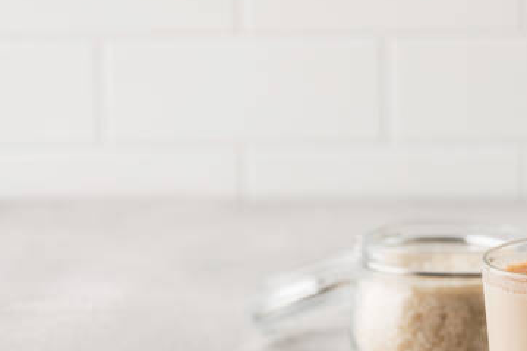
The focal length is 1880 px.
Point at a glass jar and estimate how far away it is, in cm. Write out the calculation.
Pixel: (403, 299)
Edge pixels: (259, 299), (482, 299)
Span in pixels = 482 − 259 = 223 px
Actual span ≈ 10.1 cm
Distance from the camera = focal length × actual span ÷ span in pixels = 1880 × 10.1 ÷ 223 = 85.1 cm
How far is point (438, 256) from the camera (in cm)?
87.7
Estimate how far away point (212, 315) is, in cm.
99.0
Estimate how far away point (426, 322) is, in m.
0.836
